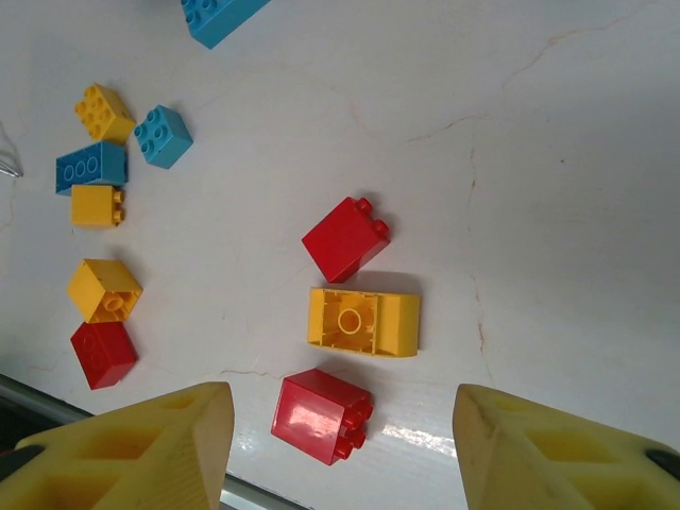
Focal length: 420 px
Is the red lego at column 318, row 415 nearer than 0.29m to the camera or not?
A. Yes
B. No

A.

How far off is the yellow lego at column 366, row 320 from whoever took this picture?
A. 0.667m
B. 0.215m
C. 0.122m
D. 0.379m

B.

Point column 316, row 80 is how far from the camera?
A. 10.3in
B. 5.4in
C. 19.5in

A.

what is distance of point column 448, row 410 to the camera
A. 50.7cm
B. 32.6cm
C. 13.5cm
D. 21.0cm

D.

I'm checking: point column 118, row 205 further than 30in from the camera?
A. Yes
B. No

B.

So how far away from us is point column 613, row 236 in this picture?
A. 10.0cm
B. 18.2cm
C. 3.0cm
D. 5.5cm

B.

